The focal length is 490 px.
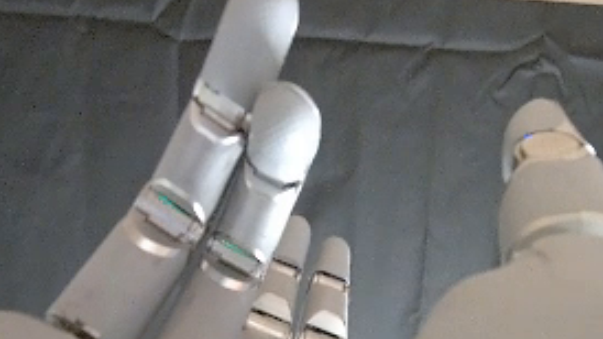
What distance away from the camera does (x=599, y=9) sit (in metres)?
0.567

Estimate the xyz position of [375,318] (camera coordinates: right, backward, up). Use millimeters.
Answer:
(89, -575, -167)

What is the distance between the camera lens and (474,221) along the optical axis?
0.573 m

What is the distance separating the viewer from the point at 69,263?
1.851ft

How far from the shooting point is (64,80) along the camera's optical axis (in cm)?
55.5

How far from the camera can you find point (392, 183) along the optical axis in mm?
569

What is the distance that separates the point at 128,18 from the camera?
0.548 meters

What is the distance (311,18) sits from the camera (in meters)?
0.559

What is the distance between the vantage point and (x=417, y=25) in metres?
0.562

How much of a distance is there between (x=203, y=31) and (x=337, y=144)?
18.0 centimetres

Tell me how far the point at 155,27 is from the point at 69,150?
0.517ft

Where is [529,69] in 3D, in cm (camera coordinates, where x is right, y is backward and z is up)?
(24.8, -56.9, 9.5)

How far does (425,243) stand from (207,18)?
1.086 ft

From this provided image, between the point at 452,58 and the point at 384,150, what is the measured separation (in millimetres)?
114

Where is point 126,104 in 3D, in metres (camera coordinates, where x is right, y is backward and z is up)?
(-0.192, -0.557, 0.061)

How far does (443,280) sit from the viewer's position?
0.575 m

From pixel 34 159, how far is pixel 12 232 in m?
0.085
